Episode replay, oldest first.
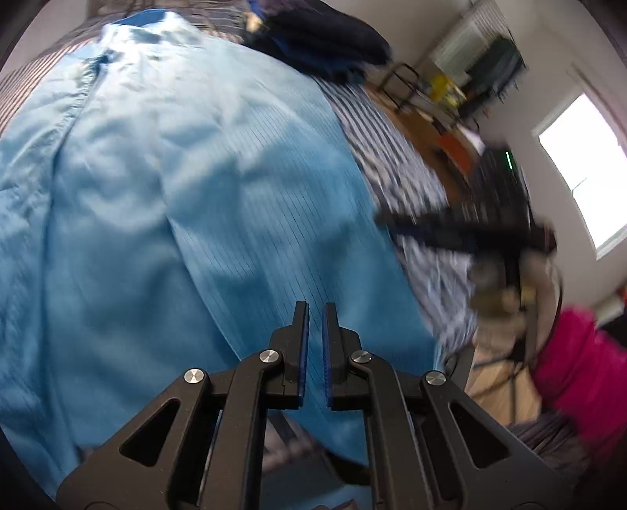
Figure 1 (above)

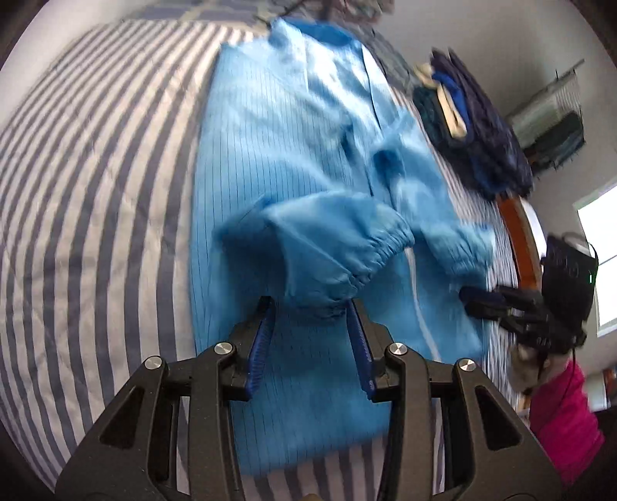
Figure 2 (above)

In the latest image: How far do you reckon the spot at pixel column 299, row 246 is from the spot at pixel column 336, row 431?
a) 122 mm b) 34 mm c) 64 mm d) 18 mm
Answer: a
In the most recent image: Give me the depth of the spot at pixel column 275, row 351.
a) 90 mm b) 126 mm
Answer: b
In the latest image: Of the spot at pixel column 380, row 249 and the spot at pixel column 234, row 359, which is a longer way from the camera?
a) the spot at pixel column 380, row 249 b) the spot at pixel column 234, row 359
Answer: a
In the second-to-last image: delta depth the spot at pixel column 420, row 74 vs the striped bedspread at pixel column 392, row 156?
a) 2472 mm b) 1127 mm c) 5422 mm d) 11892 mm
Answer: b
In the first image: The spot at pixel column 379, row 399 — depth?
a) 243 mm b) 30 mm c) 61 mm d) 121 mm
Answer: c
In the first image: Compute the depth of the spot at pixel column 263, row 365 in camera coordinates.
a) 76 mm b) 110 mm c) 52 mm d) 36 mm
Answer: a
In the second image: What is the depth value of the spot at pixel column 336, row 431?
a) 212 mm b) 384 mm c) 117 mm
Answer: c
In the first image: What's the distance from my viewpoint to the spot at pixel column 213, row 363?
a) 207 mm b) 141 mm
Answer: b
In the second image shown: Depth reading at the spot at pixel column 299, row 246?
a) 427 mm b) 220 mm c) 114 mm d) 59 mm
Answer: c
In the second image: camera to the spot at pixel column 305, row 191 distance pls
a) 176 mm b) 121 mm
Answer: a
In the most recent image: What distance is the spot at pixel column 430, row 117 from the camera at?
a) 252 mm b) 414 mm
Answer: b
